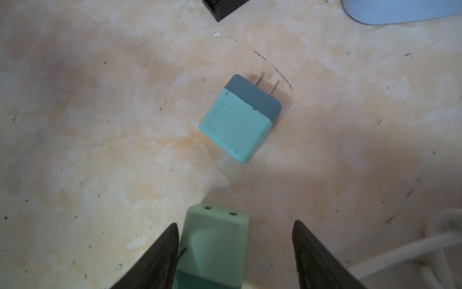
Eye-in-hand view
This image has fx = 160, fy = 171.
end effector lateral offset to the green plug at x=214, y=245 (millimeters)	10 to the left
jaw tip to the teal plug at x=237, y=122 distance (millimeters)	63
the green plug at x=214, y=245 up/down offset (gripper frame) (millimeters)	6 down
